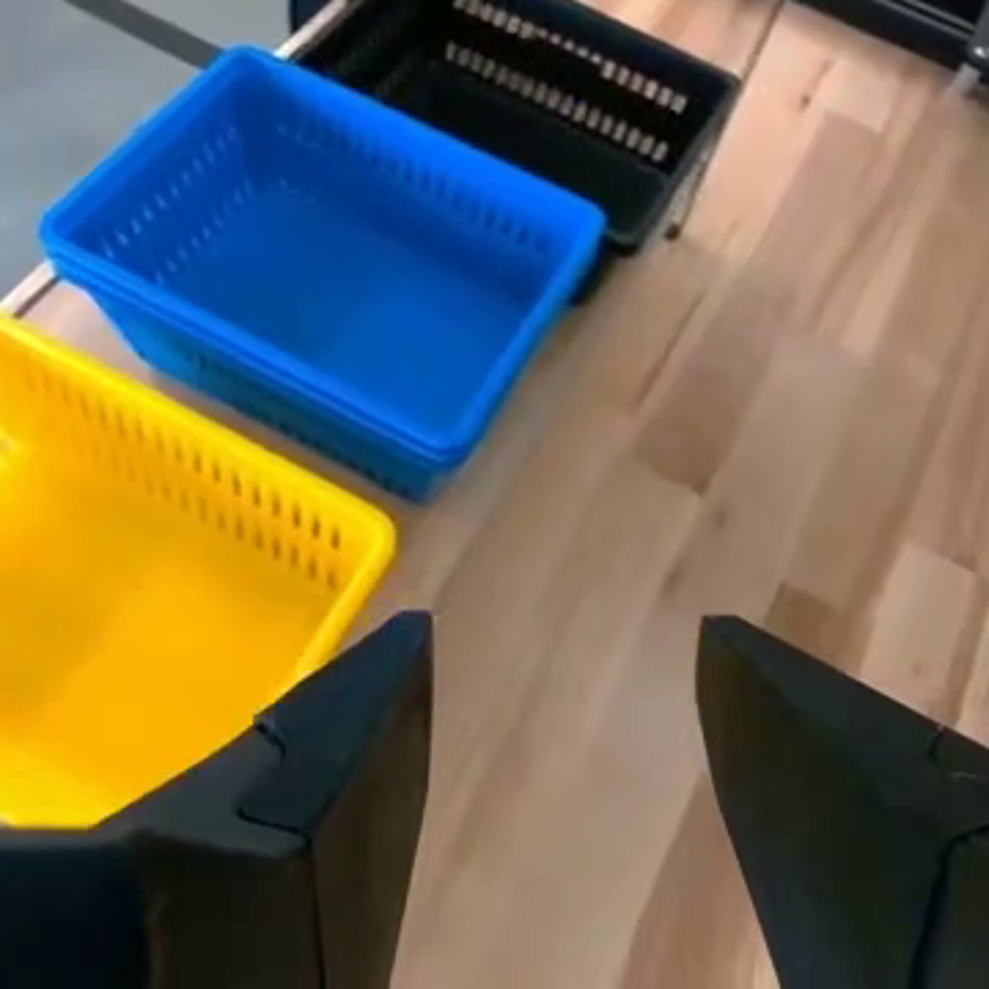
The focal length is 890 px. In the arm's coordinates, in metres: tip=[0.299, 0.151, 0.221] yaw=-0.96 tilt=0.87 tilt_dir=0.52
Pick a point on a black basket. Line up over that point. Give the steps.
Black basket: at (534, 78)
Spot straight below the gripper: (459, 883)
Offset right in the image ≈ 0.022 m
Offset up in the image ≈ 0.347 m
Image right, in the arm's axes = (cos(yaw), sin(yaw)) = (cos(-0.96), sin(-0.96)) = (0.574, -0.819)
Image up, in the arm's axes = (-sin(yaw), cos(yaw)) = (0.819, 0.574)
Move = offset right × image right + offset up × image up = 0.022 × (0.574, -0.819) + 0.347 × (0.819, 0.574) = (0.297, 0.181) m
New position = tip + move = (0.299, 0.151) + (0.297, 0.181) = (0.596, 0.332) m
Distance to move = √(0.297² + 0.181²) = 0.348 m
Lined up to begin with (within 0.02 m)? 0.348 ≥ 0.02, so no
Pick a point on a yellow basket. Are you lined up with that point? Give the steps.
Yellow basket: at (34, 572)
Spot straight below the gripper: (459, 883)
Offset right in the image ≈ -0.154 m
Offset up in the image ≈ 0.093 m
Image right, in the arm's axes = (cos(yaw), sin(yaw)) = (cos(-0.96), sin(-0.96)) = (0.574, -0.819)
Image up, in the arm's axes = (-sin(yaw), cos(yaw)) = (0.819, 0.574)
Move = offset right × image right + offset up × image up = -0.154 × (0.574, -0.819) + 0.093 × (0.819, 0.574) = (-0.012, 0.180) m
New position = tip + move = (0.299, 0.151) + (-0.012, 0.180) = (0.287, 0.331) m
Distance to move = √((-0.012)² + 0.180²) = 0.180 m
Lined up (within 0.02 m)? 0.180 ≥ 0.02, so no
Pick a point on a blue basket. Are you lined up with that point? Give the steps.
Blue basket: at (325, 262)
Spot straight below the gripper: (459, 883)
Offset right in the image ≈ -0.064 m
Offset up in the image ≈ 0.224 m
Image right, in the arm's axes = (cos(yaw), sin(yaw)) = (cos(-0.96), sin(-0.96)) = (0.574, -0.819)
Image up, in the arm's axes = (-sin(yaw), cos(yaw)) = (0.819, 0.574)
Move = offset right × image right + offset up × image up = -0.064 × (0.574, -0.819) + 0.224 × (0.819, 0.574) = (0.147, 0.181) m
New position = tip + move = (0.299, 0.151) + (0.147, 0.181) = (0.446, 0.332) m
Distance to move = √(0.147² + 0.181²) = 0.233 m
Lined up (within 0.02 m)? 0.233 ≥ 0.02, so no
